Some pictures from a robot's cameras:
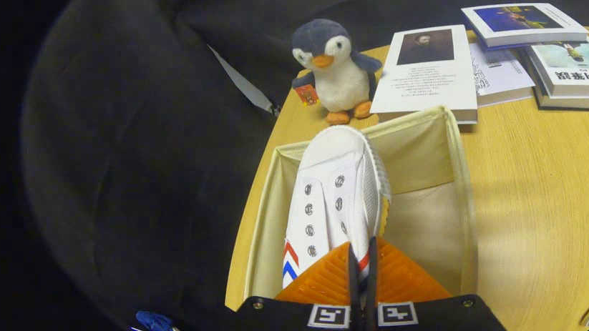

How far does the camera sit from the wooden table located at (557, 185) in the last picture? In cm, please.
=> approx. 15.6 centimeters
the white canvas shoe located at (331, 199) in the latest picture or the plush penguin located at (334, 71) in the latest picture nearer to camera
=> the white canvas shoe
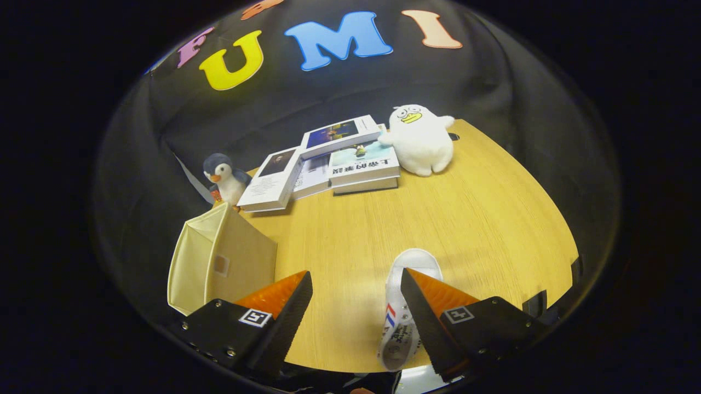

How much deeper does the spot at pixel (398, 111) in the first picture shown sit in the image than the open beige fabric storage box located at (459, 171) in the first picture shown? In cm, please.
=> approx. 16.4 centimeters
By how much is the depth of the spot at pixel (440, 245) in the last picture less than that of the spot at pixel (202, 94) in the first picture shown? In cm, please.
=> 52.3 centimeters
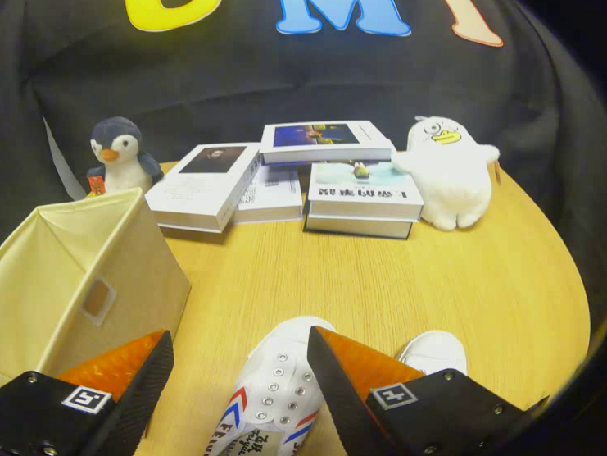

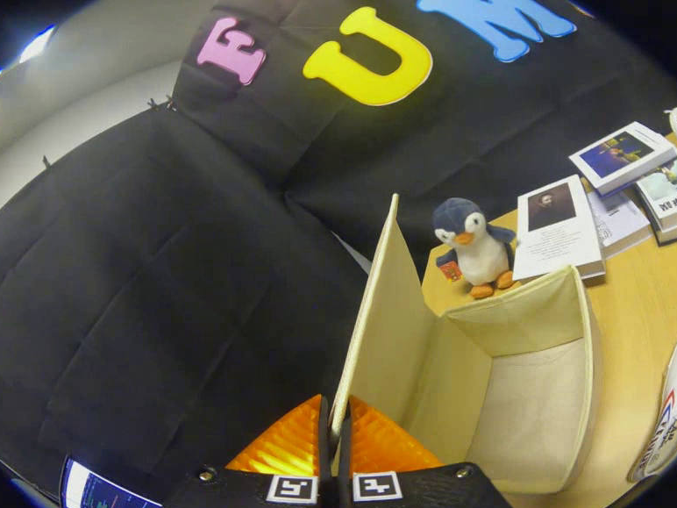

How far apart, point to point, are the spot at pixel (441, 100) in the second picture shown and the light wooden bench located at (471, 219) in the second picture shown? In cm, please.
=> approx. 63.0 centimeters
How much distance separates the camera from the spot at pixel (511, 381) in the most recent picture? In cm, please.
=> approx. 33.2 centimeters
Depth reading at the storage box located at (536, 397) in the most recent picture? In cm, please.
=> approx. 28.0 centimeters
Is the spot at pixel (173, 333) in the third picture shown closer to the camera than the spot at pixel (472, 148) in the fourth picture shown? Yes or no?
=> yes
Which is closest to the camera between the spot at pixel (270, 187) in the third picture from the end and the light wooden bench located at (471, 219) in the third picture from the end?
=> the light wooden bench located at (471, 219) in the third picture from the end
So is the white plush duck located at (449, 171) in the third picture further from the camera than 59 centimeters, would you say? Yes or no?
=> no
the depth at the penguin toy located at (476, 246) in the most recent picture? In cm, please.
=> approx. 50.6 centimeters
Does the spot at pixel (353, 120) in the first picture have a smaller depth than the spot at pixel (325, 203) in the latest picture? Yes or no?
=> yes
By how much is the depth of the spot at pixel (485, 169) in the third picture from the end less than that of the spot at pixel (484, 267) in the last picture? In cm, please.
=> 13.5 centimeters
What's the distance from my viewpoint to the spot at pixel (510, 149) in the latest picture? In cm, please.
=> approx. 63.6 centimeters
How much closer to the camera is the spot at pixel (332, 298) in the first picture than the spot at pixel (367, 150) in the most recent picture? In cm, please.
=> 76.7 centimeters
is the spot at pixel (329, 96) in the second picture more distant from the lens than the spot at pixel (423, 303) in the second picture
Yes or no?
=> yes
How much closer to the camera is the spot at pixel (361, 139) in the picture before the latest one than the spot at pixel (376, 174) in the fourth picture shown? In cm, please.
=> 41.5 centimeters
